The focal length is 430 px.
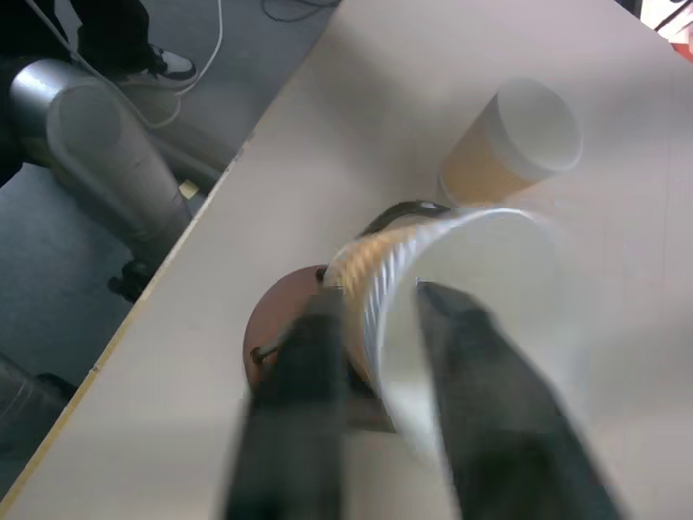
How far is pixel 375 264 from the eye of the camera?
123mm

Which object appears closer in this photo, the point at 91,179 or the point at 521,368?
the point at 521,368

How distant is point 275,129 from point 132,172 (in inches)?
8.57

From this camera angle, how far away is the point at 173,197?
516 millimetres

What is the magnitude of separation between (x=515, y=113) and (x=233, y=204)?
0.639ft

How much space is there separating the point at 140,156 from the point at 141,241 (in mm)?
126

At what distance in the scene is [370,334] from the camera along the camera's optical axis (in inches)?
4.43

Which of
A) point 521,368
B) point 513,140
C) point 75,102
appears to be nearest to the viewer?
point 521,368

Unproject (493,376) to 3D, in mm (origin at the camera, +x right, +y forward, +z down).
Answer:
(24, 66, 18)

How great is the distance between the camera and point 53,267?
94.6cm

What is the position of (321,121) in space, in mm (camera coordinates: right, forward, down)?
(-15, 319, -103)

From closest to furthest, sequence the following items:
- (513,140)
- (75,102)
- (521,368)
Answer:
(521,368)
(513,140)
(75,102)

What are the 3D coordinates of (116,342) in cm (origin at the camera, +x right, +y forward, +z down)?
(-12.1, 22.8, 4.5)

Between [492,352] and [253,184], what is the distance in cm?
23.8

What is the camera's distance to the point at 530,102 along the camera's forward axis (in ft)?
0.947

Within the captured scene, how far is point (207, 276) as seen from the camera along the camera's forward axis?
25.5cm

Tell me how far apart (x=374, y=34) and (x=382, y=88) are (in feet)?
0.192

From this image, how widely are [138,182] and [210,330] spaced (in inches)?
10.88

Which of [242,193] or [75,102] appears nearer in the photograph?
[242,193]

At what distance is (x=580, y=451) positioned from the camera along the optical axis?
60mm

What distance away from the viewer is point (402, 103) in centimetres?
35.7

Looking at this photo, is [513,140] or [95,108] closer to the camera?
[513,140]

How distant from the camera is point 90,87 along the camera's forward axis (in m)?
0.379
